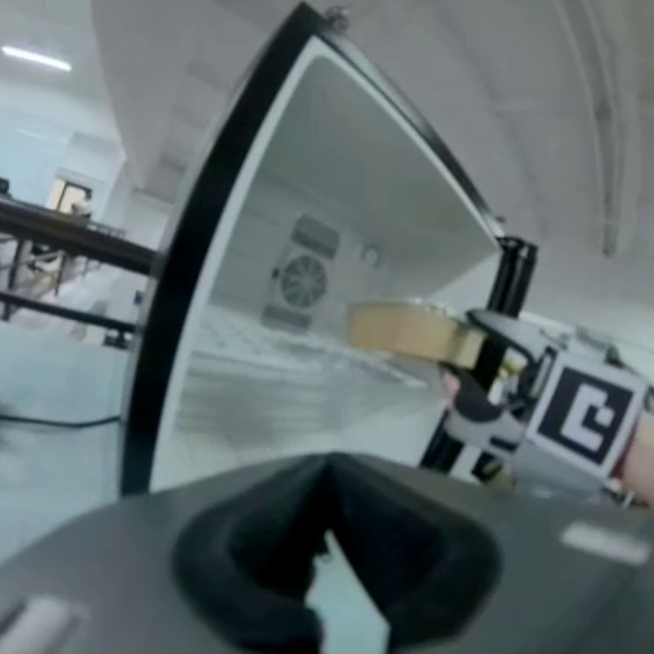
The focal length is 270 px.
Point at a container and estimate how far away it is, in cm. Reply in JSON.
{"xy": [410, 333], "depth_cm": 21.4}
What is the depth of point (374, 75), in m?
0.157
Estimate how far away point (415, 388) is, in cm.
40.2
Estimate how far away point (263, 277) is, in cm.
36.9
